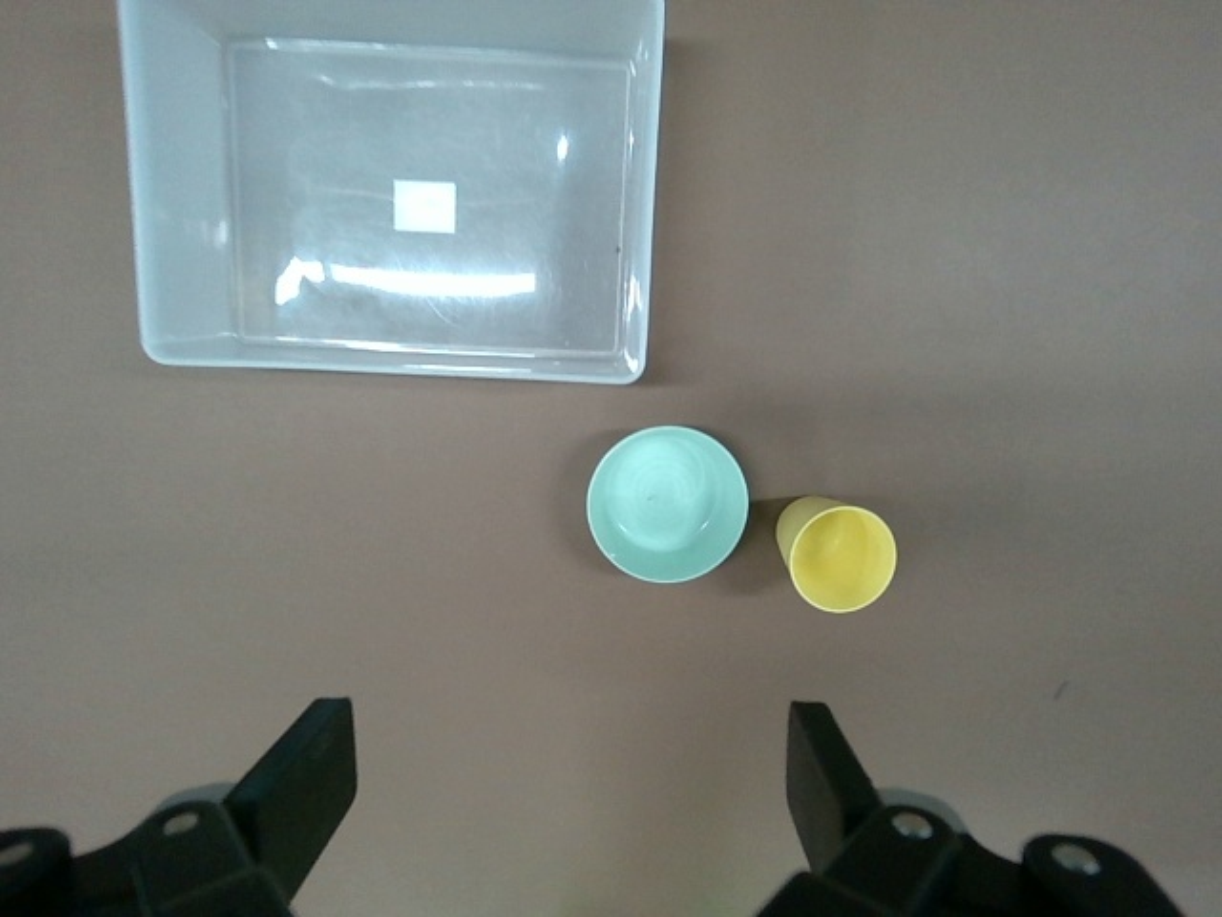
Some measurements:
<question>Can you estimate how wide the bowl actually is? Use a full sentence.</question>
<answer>The span of the bowl from edge to edge is 0.125 m.</answer>
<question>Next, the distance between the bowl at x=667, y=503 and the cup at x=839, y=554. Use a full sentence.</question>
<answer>Measured point to point, the bowl and the cup are 0.139 m apart.</answer>
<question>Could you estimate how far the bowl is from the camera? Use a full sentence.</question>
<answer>The z-distance from the camera to the bowl is 0.593 m.</answer>
